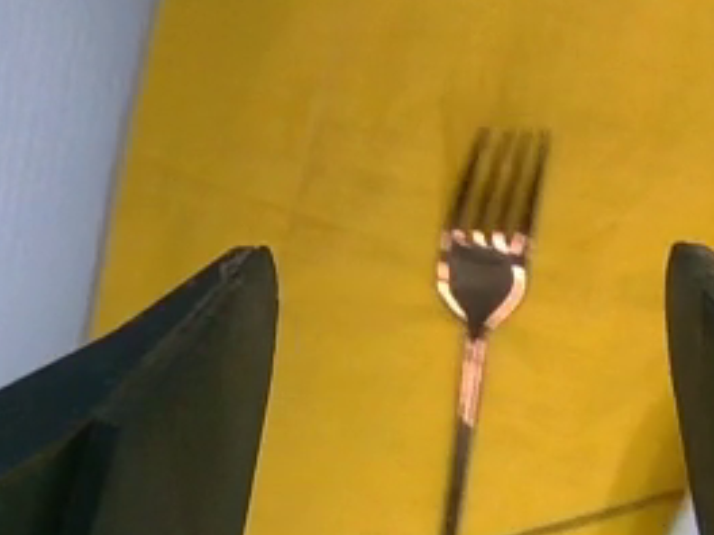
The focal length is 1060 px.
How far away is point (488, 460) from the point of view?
11.80 inches

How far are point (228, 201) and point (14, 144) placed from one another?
54 millimetres

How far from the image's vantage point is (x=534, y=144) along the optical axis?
27.4cm

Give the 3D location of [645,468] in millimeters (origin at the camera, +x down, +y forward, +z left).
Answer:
(57, 303, -82)

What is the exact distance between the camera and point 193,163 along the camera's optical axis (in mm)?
272

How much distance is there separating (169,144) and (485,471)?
0.125 metres

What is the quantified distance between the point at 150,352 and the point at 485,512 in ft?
0.702

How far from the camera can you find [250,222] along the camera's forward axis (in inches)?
10.90

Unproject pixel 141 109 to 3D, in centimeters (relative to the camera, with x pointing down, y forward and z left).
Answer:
(-4.0, 26.7, 5.3)

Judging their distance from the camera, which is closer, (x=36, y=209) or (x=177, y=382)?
(x=177, y=382)

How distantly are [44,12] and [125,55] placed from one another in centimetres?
2.2

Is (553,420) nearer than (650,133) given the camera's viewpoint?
No

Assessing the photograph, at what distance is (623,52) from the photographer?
0.877ft

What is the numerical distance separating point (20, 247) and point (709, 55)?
0.607 feet

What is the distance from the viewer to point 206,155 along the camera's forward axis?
0.271 m

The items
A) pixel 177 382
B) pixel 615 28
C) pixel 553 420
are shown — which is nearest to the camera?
pixel 177 382

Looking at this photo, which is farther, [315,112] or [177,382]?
[315,112]

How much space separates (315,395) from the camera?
292 mm

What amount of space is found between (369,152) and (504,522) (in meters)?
0.113

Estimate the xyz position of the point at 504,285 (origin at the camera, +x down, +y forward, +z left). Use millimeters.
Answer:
(4, 284, -40)

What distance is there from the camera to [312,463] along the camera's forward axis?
0.298 metres

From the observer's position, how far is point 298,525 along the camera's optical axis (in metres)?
0.303

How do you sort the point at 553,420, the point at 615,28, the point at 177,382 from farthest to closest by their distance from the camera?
the point at 553,420, the point at 615,28, the point at 177,382
